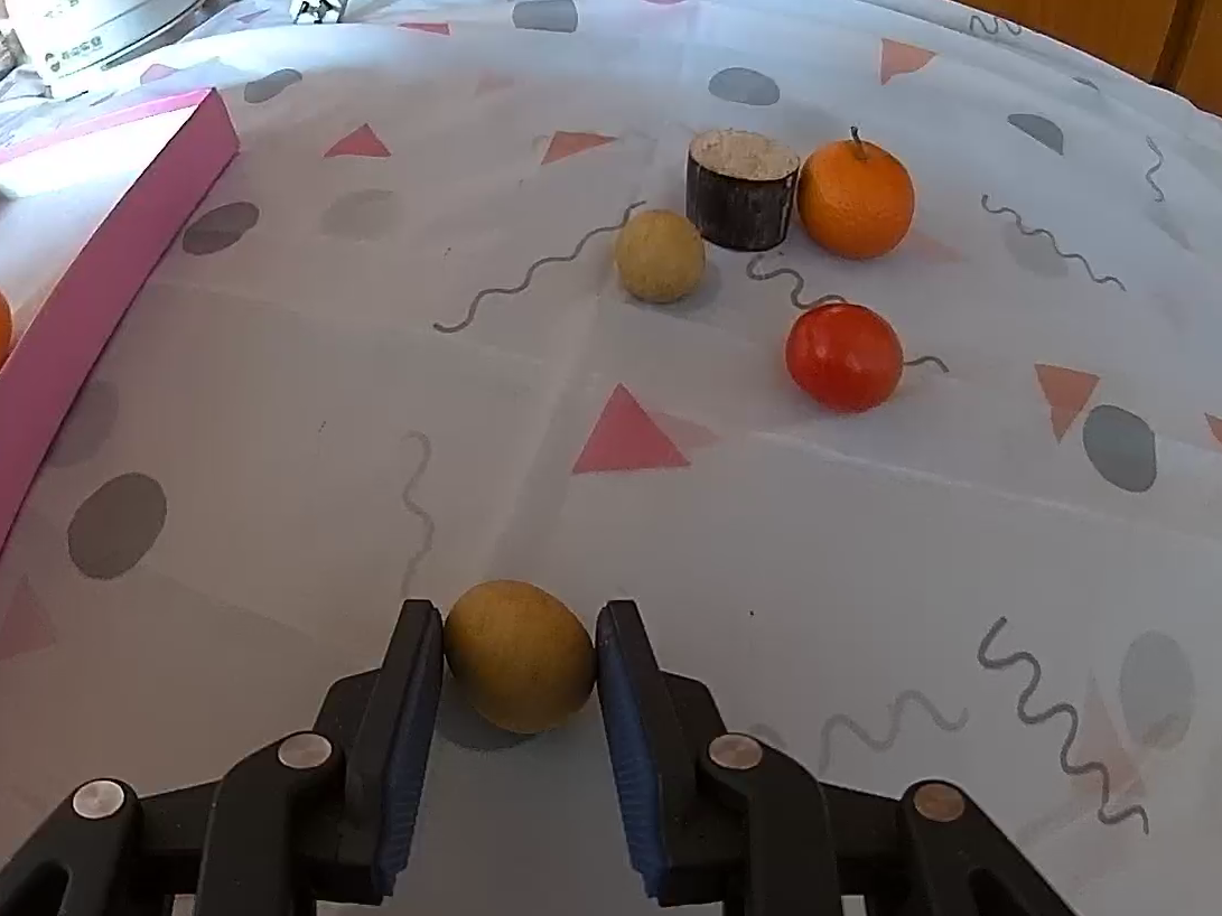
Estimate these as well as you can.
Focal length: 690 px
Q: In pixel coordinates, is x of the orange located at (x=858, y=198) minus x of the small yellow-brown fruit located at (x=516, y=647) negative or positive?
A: positive
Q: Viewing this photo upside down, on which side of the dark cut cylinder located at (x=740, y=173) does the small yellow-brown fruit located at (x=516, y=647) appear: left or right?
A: right
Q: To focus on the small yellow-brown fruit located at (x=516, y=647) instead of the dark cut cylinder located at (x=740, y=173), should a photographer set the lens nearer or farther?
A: nearer
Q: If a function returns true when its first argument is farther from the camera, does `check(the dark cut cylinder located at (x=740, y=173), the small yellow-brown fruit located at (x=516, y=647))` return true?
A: yes
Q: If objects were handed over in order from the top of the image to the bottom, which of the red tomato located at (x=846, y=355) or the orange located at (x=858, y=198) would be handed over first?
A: the orange
